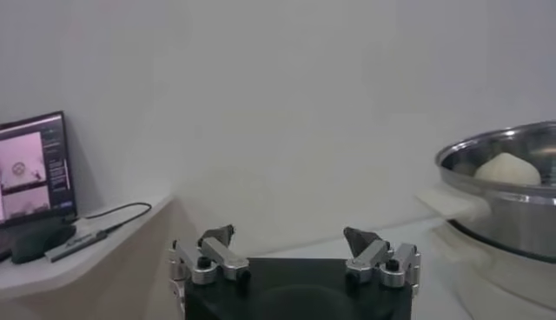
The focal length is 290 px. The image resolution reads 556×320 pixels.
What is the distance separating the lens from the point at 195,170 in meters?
0.679

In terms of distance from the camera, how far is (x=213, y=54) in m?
0.635

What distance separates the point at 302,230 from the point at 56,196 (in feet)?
1.918

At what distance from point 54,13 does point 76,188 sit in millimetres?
407

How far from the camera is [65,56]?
0.662 metres

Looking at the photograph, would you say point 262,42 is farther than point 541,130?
Yes

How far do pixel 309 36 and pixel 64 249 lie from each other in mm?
591

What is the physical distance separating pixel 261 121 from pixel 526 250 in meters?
0.499

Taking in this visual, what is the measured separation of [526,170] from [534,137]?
84mm

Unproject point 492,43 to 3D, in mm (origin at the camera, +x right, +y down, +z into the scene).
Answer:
(453, -255, 600)

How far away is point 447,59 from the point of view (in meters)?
0.608

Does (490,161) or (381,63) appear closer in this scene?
(490,161)

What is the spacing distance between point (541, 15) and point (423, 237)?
0.517 meters

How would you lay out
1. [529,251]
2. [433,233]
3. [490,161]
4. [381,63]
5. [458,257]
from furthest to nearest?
[381,63] → [490,161] → [433,233] → [458,257] → [529,251]

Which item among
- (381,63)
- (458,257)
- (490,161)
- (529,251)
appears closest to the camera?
(529,251)

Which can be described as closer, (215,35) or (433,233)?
(433,233)

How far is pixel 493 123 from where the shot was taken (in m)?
0.628

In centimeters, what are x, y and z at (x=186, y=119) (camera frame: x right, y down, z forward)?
(-21.2, -10.4, 66.1)

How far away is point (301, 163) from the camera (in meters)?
0.658

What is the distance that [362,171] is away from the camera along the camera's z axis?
25.66 inches

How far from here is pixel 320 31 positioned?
0.612 meters

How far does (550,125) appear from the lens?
1.434 ft

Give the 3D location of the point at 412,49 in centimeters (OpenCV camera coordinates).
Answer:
(28.6, -24.6, 60.7)
